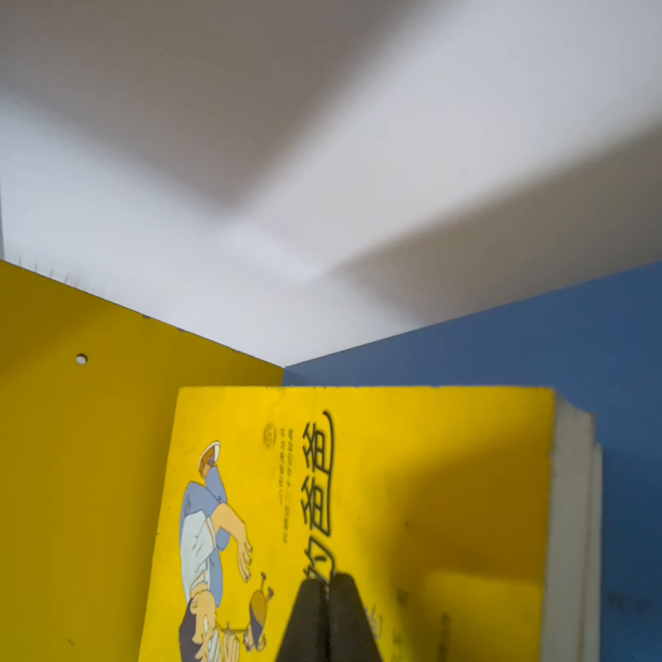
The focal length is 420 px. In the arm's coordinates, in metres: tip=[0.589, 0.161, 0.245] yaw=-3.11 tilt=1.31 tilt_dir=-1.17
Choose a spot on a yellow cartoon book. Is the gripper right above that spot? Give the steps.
Yellow cartoon book: pixel (435, 492)
Going straight down, the gripper lands at: (370, 603)
Gap right in the picture ≈ 0.027 m
Gap up in the picture ≈ 0.017 m
Picture right, in the arm's axes = (cos(yaw), sin(yaw)) = (cos(-3.11), sin(-3.11)) = (-1.000, -0.032)
Picture up, in the arm's axes = (-sin(yaw), cos(yaw)) = (0.032, -1.000)
Move = gap right · picture right + gap up · picture up = 0.027 · (-1.000, -0.032) + 0.017 · (0.032, -1.000) = (-0.026, -0.018) m
Goal = tip + move = (0.589, 0.161) + (-0.026, -0.018) = (0.563, 0.143) m
Length of the move = √((-0.026)² + (-0.018)²) = 0.032 m
Lined up (within 0.02 m)? 0.032 ≥ 0.02, so no
